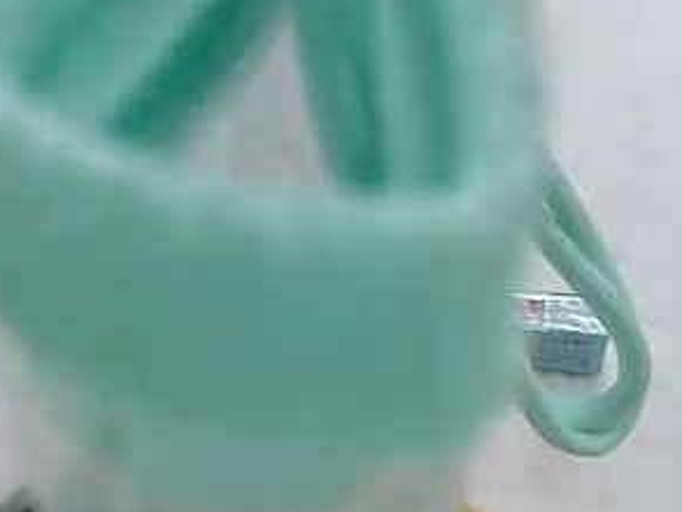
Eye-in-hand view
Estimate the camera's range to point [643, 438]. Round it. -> About 28 cm.
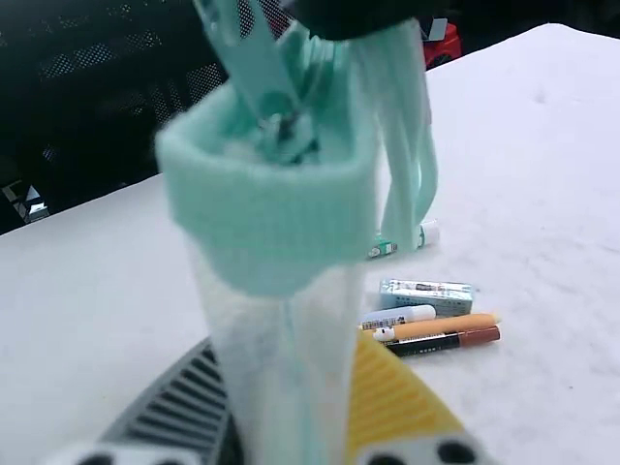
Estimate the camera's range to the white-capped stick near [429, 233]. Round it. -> About 33 cm.
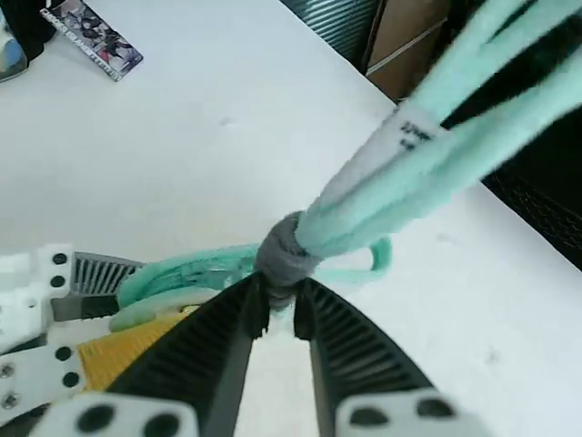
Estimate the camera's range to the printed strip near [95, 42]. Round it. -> About 46 cm.
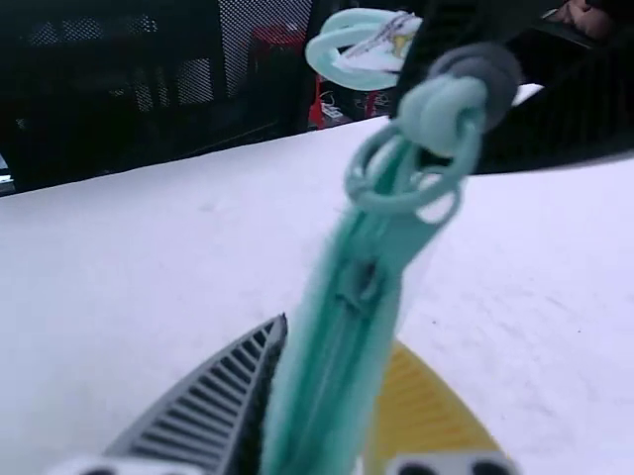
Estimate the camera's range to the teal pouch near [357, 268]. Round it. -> About 10 cm.
